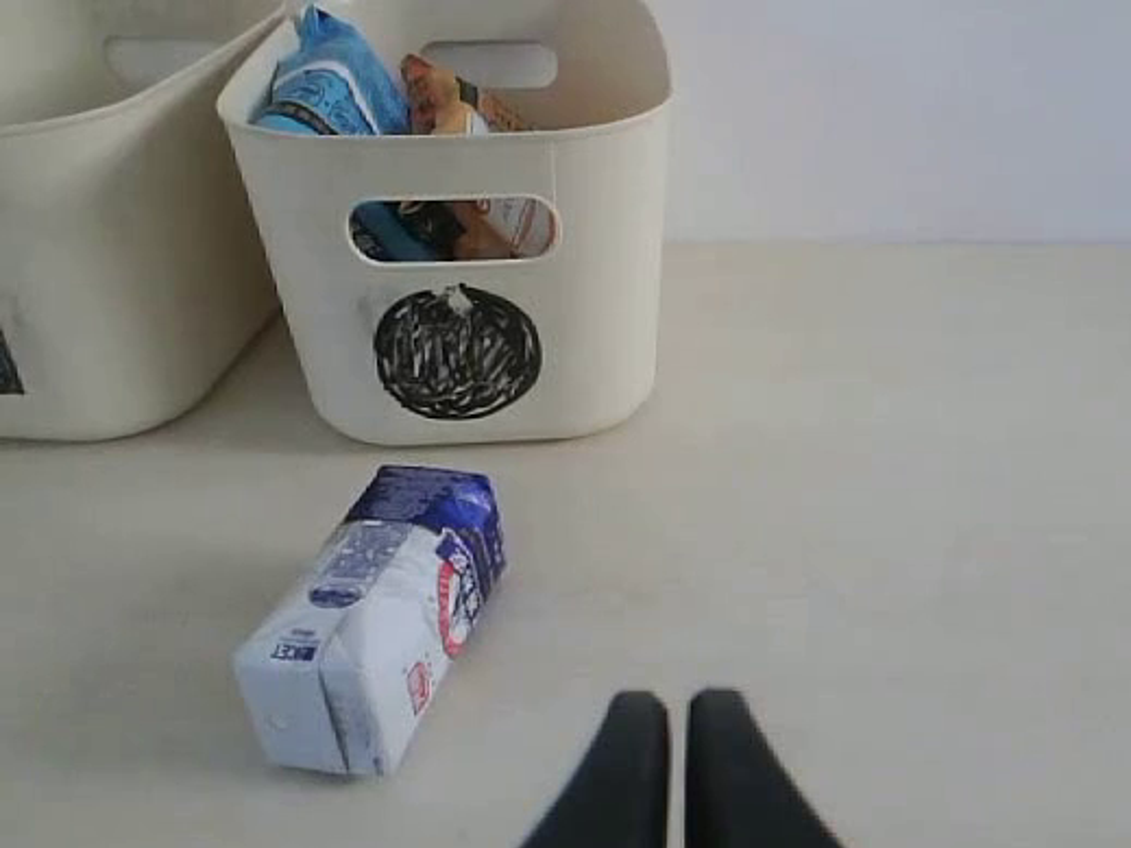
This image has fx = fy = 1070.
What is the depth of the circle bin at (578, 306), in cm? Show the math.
True span ≈ 15.6 cm
Edge pixels: (260, 222), (661, 222)
Span in pixels = 661 - 260 = 401 px
Distance from the camera = focal length * true span / span in pixels = 1070 * 15.6 / 401 = 41.6 cm
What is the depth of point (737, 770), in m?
0.096
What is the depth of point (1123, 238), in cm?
66.8
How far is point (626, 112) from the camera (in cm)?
57.1
